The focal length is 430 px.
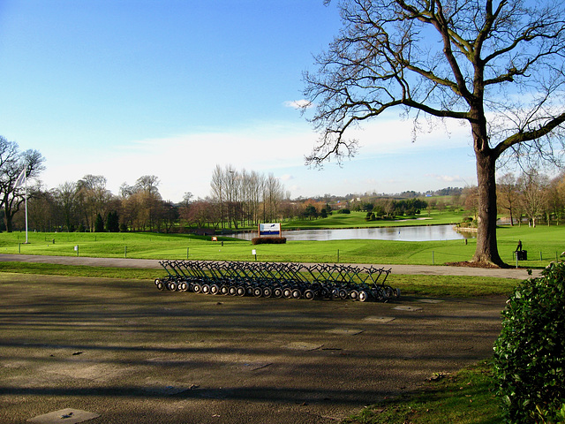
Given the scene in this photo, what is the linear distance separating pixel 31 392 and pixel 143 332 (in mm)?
3728

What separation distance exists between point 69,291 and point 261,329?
10.5m

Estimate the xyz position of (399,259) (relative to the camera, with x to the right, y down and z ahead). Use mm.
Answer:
(7870, 3178, 29234)

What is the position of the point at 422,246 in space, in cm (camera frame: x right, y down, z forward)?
(1206, 300, 3744)

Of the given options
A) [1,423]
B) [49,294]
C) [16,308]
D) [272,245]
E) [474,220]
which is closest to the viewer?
[1,423]

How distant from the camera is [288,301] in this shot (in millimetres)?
13922

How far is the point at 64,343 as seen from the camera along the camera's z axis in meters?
9.47

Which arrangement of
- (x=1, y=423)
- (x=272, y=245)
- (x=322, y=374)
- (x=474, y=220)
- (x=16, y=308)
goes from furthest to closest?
(x=474, y=220) > (x=272, y=245) > (x=16, y=308) > (x=322, y=374) > (x=1, y=423)

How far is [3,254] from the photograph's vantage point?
40.0m

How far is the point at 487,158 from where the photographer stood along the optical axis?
2191 centimetres

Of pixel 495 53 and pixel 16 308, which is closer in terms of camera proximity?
pixel 16 308

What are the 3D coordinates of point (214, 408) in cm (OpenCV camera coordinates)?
(-91, 263, 582)

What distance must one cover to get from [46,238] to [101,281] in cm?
5070

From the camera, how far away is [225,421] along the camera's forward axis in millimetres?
5402

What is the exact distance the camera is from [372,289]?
1357 centimetres

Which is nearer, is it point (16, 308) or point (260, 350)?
point (260, 350)

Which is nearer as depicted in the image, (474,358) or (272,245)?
(474,358)

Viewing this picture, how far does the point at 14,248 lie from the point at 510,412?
54659 mm

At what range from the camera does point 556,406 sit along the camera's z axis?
3723 mm

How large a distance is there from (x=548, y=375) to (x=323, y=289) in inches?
420

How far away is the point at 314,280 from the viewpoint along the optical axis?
1499 centimetres

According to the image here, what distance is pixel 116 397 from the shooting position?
6305 mm

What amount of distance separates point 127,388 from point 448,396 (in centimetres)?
469
